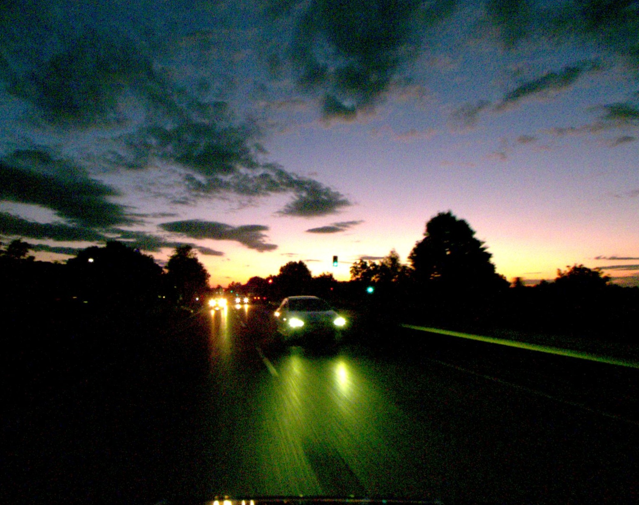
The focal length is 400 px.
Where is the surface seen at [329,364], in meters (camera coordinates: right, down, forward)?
(0.20, 2.57, 9.10)

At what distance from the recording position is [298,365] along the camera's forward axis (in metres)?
8.99

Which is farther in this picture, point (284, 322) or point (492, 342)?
point (284, 322)

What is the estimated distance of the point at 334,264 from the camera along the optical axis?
51.5 metres

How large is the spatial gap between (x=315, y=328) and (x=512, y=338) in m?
6.88

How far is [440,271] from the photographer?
49955 millimetres

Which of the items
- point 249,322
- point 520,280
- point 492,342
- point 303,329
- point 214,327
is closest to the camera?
point 492,342

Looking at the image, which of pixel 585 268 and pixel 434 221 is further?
pixel 585 268

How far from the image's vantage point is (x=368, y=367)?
8836mm

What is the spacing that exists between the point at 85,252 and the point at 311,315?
7367 cm

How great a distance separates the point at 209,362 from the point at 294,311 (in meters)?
5.73

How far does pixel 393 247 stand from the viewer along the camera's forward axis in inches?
2323

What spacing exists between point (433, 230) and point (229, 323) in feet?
117

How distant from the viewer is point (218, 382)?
7.04 meters

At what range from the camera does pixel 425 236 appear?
54.1 meters

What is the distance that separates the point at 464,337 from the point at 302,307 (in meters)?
7.63

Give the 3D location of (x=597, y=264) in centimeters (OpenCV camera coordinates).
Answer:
(5392, 320, 9289)

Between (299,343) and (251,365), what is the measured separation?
4.20 meters

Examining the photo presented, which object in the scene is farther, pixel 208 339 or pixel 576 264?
pixel 576 264

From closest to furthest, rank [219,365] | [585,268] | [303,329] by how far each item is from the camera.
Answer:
[219,365] < [303,329] < [585,268]

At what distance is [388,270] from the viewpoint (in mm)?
55848

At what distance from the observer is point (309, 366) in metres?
8.83

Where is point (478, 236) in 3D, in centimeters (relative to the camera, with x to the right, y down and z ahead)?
(1891, -168, 5481)
